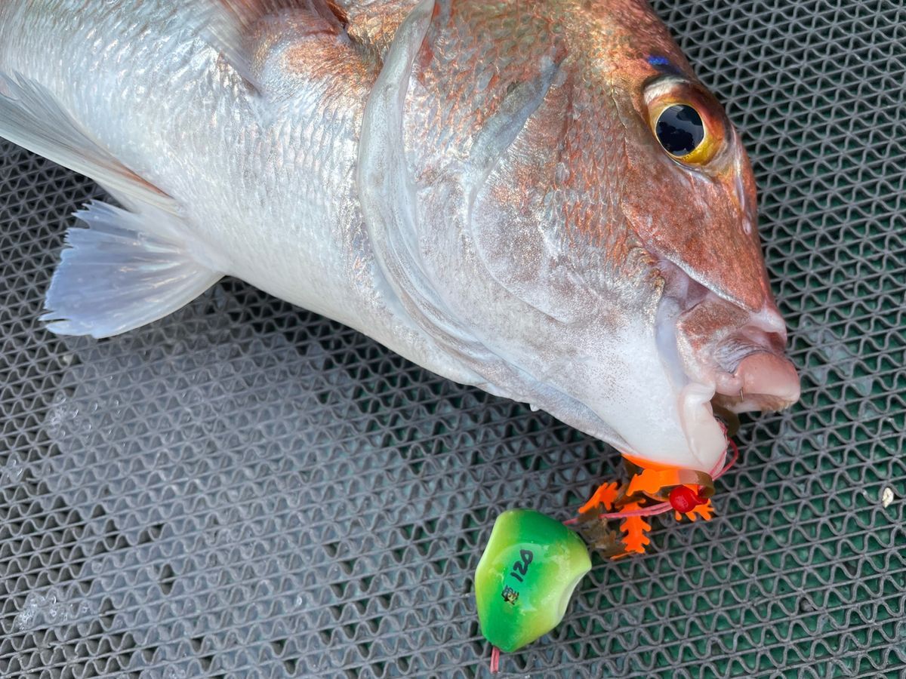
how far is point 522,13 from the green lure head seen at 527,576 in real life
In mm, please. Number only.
152
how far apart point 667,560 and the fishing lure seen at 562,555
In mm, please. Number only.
39
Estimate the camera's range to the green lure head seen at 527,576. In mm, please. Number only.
341
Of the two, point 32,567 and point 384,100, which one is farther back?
point 32,567
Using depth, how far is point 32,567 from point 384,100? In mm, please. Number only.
196
